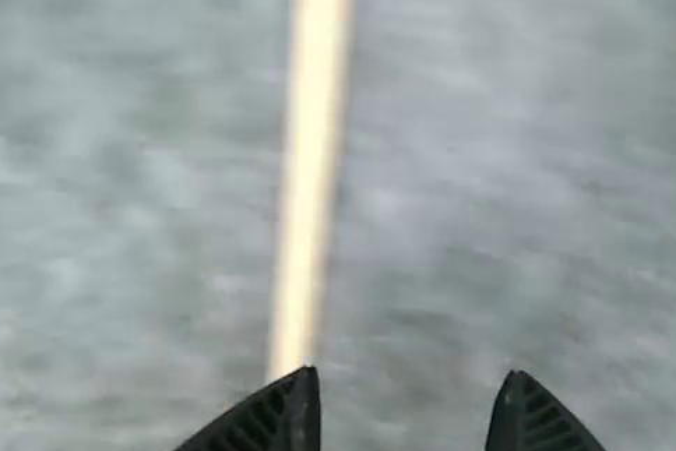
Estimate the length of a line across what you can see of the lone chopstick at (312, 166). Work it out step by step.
Real span ≈ 1.0 cm
Edge pixels: (286, 165), (334, 168)
Span in pixels = √((334 − 286)² + (168 − 165)²) = 48 px
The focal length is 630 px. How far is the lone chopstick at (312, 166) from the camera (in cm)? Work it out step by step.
Depth = focal length × real span / span in pixels = 630 × 1.0 / 48 = 13.1 cm
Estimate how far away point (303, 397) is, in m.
0.123
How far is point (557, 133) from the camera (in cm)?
13.2
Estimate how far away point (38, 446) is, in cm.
15.3
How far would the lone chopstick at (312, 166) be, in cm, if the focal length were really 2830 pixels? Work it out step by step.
Depth = focal length × real span / span in pixels = 2830 × 1.0 / 48 = 59.0 cm
